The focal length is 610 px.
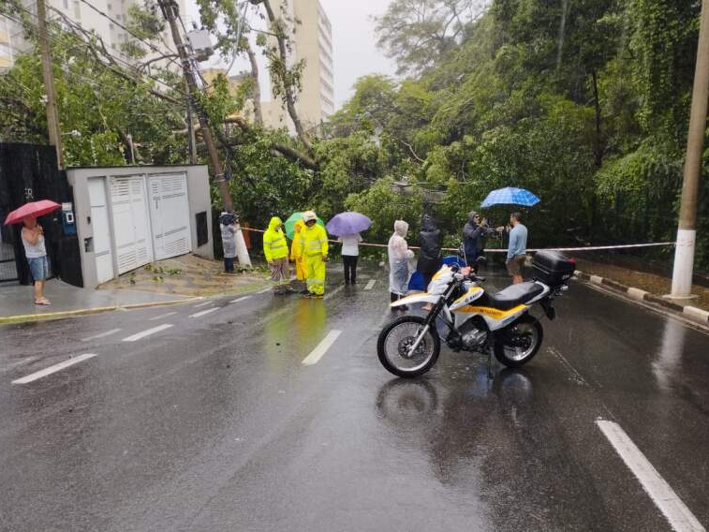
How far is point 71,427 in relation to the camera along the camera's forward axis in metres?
5.44

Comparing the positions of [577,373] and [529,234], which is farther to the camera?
[529,234]

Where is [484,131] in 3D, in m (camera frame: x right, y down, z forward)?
(4.99, -5.16, 23.38)

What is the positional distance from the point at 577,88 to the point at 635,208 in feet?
23.5

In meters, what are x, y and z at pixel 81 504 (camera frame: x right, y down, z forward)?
(-1.84, 1.60, 4.06)

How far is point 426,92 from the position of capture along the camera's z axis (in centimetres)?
4288

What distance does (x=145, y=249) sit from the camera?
1691 cm

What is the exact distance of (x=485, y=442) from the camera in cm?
512

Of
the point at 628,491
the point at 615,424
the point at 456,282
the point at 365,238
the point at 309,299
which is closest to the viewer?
the point at 628,491

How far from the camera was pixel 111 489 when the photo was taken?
14.0ft

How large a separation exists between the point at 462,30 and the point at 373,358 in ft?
148

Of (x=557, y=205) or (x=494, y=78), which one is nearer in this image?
(x=557, y=205)

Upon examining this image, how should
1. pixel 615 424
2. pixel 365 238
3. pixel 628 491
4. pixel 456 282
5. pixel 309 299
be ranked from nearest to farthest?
pixel 628 491
pixel 615 424
pixel 456 282
pixel 309 299
pixel 365 238

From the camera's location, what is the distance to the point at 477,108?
26.4m

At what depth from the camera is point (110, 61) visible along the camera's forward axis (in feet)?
73.4

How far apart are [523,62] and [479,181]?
5477 millimetres

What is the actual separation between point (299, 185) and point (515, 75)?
9.38 meters

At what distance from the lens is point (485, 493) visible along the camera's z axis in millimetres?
4255

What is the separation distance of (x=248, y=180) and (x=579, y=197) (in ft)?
41.4

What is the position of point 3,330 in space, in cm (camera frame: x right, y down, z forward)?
(-580, 106, 996)

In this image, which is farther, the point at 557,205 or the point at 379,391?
the point at 557,205

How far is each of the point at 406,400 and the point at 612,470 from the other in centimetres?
213

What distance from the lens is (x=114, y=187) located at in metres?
15.2
